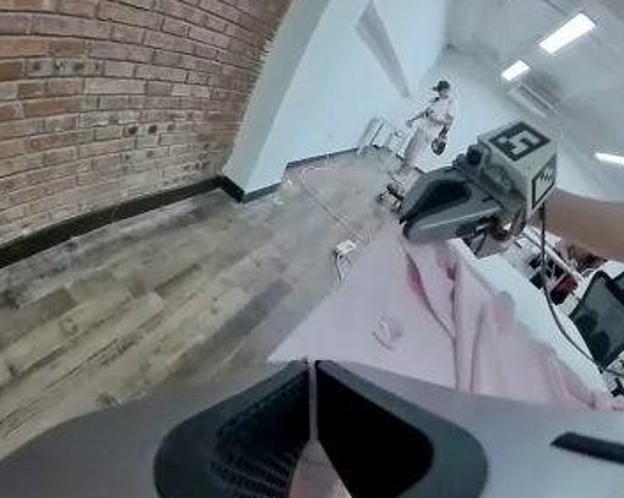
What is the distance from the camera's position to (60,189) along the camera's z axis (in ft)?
2.358

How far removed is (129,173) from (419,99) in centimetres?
604.3

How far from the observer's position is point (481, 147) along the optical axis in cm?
26.3

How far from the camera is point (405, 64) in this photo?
3.063 meters

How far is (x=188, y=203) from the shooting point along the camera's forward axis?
1392mm

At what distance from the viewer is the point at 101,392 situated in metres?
0.607

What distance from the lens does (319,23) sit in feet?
3.413

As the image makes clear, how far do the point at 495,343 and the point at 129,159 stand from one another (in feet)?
4.103

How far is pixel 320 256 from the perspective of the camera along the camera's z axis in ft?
5.386

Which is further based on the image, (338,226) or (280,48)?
(338,226)

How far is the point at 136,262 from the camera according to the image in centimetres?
97.7

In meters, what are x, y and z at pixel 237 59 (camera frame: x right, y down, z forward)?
(-0.346, -0.886, 1.049)

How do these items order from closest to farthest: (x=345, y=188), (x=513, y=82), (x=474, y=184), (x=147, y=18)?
(x=474, y=184) < (x=147, y=18) < (x=345, y=188) < (x=513, y=82)

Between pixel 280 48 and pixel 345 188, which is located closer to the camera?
pixel 280 48

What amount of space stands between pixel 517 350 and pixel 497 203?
0.573 feet

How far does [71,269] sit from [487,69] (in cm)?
704.8

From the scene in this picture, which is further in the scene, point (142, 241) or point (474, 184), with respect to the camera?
point (142, 241)

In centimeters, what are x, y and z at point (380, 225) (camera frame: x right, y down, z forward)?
(66.0, -22.6, 250.0)

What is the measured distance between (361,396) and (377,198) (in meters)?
3.142

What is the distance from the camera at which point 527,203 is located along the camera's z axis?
0.236m

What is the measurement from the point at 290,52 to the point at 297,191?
1.142m

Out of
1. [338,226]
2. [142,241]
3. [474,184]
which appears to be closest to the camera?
[474,184]

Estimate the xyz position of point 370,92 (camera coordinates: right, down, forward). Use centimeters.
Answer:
(75.5, -199.6, 305.4)
